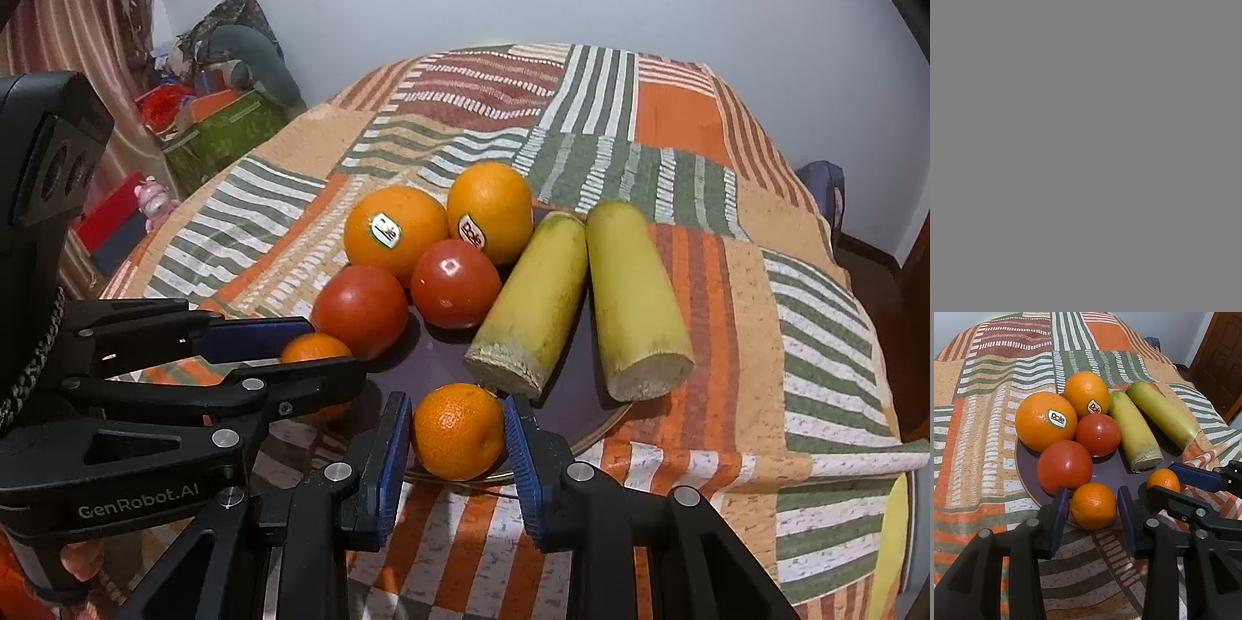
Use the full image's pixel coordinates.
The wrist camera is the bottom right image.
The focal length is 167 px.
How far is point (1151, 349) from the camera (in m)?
0.45
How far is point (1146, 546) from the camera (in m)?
0.07
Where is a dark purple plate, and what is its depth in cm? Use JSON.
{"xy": [1116, 469], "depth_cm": 17.9}
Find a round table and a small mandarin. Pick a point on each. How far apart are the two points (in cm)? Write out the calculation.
Round table: at (959, 409), depth ~ 19.9 cm
Small mandarin: at (1093, 506), depth ~ 10.6 cm
Offset in the image plane ~ 24.4 cm
Depth offset = 19.9 - 10.6 = 9.3 cm
Straight-line distance = sqrt(offset in the image plane**2 + depth offset**2) = sqrt(24.4**2 + 9.3**2) = 26.1 cm
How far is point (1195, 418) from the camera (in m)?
0.25
